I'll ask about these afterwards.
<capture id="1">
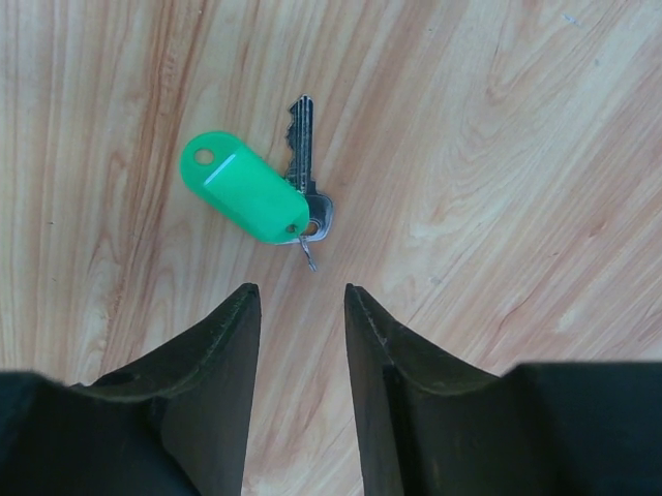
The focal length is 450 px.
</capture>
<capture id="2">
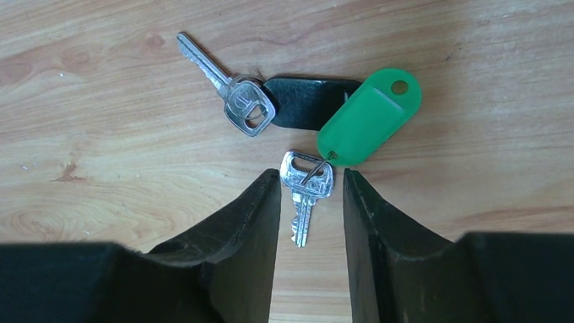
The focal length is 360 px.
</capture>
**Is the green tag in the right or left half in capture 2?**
right

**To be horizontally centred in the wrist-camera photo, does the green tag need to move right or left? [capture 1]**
right

